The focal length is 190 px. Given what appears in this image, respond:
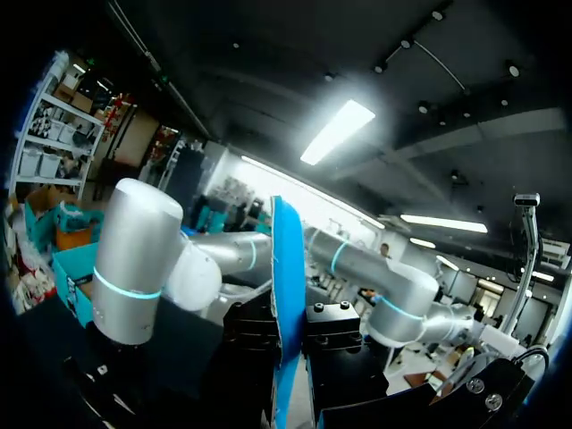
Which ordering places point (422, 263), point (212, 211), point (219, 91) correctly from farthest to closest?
point (422, 263) → point (219, 91) → point (212, 211)

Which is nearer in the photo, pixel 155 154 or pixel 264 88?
pixel 264 88

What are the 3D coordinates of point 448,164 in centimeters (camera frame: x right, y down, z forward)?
(249.7, -89.2, 214.5)

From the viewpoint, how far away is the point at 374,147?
284.0cm

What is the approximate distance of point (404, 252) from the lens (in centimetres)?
516.6

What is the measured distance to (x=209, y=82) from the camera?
9.360 ft

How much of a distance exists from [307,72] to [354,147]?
1657 mm

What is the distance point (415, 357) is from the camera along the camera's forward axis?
2011 mm

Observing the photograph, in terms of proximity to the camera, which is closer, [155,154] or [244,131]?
[155,154]

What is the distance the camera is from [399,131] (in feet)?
7.24

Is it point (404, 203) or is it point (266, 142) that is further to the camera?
point (266, 142)

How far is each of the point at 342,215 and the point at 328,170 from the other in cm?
149.2

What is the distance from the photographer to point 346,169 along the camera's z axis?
12.339 feet

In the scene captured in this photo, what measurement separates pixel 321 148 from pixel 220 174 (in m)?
3.41

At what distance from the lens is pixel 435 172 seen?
251.8cm

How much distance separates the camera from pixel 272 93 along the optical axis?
2707mm

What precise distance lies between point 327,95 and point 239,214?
2.95 metres

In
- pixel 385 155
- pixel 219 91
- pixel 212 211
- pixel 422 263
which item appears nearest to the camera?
pixel 212 211

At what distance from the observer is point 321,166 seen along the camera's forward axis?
4625mm

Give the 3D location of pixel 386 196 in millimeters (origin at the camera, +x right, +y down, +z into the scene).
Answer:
(2430, -607, 4393)

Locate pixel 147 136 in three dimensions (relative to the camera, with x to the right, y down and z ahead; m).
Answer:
(-3.692, -2.136, 3.416)

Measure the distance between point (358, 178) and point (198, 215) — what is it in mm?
3718

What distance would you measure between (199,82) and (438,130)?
4308 mm
